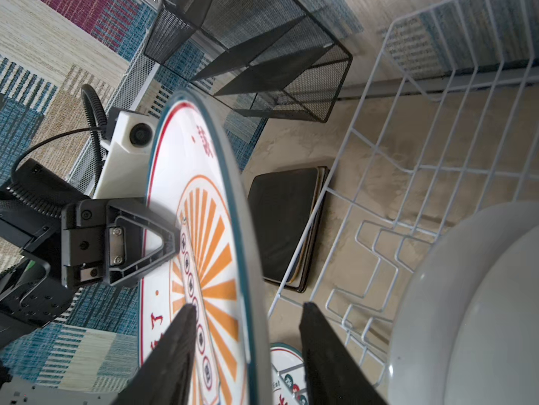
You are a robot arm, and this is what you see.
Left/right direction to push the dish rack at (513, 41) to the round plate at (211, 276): left.
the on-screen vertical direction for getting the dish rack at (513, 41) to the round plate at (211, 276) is down
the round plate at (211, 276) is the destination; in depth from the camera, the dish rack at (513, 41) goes closer
